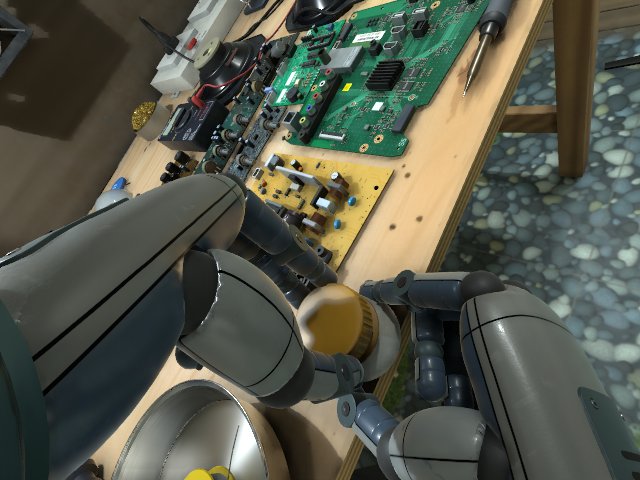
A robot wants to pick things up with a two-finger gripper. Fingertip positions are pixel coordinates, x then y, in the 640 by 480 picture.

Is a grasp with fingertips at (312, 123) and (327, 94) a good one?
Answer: No

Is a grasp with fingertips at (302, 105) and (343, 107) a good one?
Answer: Yes

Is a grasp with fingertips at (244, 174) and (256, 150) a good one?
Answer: Yes

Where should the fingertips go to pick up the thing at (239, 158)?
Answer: [[242, 175], [256, 149]]

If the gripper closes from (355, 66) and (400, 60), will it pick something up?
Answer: No

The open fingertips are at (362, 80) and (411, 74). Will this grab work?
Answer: Yes

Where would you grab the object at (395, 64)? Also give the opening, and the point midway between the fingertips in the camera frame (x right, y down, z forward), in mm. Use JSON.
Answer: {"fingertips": [[363, 78], [409, 79]], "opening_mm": 50, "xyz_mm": [58, -143, 286]}

